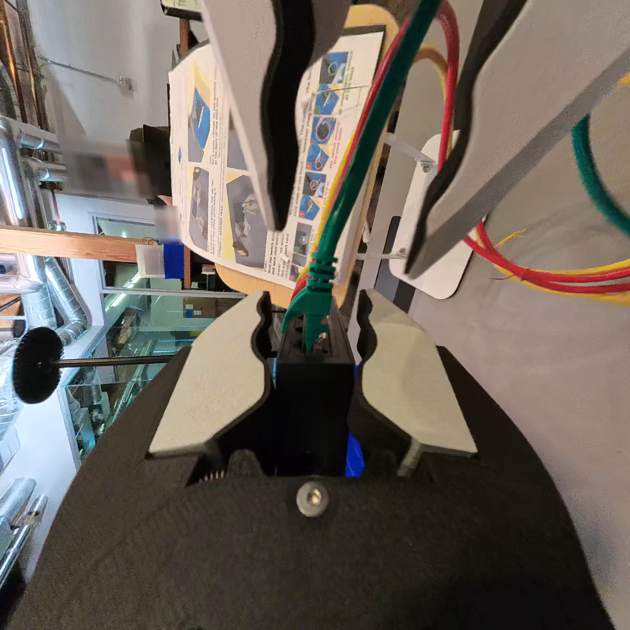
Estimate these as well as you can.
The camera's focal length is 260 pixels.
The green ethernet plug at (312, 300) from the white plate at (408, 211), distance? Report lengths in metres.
0.453
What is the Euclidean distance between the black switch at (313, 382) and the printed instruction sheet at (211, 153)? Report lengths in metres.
0.430
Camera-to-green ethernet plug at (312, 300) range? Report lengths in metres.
0.080
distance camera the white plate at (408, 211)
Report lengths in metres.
0.463
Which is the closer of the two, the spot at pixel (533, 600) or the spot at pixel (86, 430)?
spot at pixel (533, 600)
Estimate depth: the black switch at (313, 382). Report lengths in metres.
0.080
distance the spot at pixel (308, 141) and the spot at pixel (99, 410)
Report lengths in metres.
5.705
